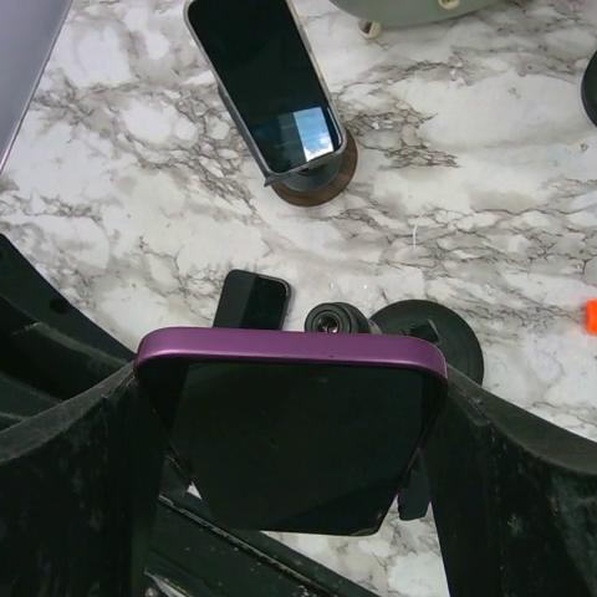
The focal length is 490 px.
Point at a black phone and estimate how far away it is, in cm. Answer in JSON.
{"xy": [254, 299], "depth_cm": 47.3}
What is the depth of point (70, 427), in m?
0.087
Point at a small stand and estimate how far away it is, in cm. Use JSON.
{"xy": [312, 187], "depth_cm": 47.3}
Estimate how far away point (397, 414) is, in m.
0.118
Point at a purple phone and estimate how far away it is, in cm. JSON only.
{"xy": [301, 428], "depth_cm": 12.5}
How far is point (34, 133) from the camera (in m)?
0.618
